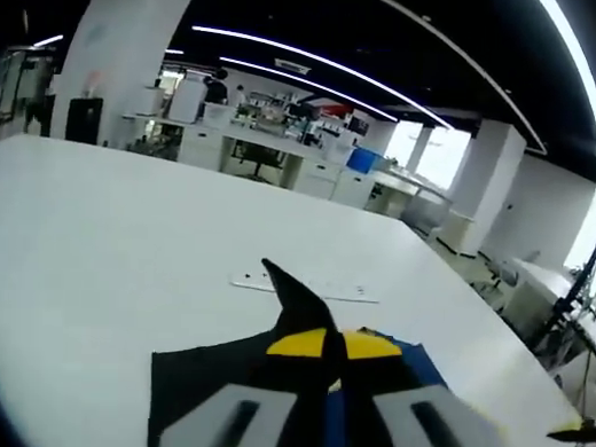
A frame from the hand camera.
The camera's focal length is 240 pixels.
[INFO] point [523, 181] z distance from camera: 330.7 cm.
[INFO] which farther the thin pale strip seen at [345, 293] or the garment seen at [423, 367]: The thin pale strip.
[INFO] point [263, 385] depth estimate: 6.6 cm.
